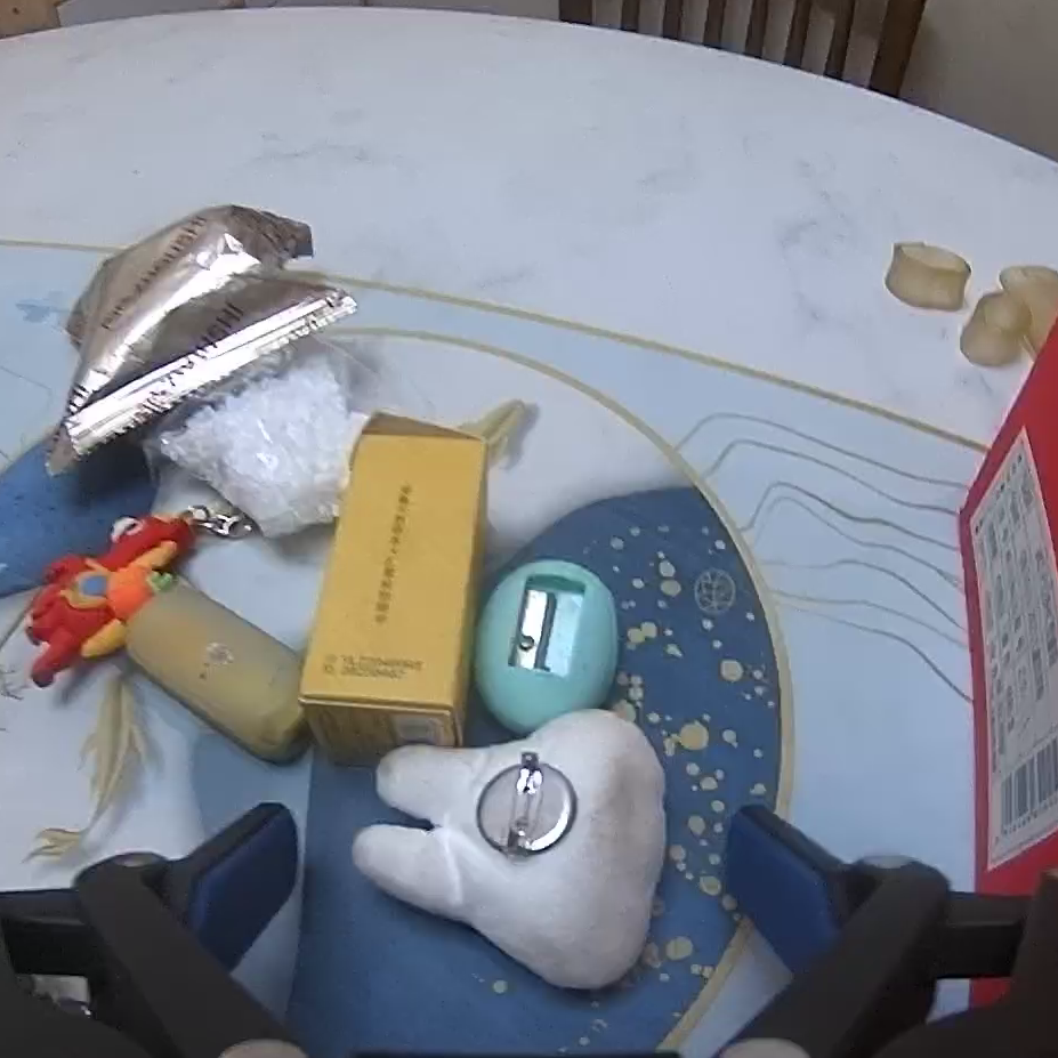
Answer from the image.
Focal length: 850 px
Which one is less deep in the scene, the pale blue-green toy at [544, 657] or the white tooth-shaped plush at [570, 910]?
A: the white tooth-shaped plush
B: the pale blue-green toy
A
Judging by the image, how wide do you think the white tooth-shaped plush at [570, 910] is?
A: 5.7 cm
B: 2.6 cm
A
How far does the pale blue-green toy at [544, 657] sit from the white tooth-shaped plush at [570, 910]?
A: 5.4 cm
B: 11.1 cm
A
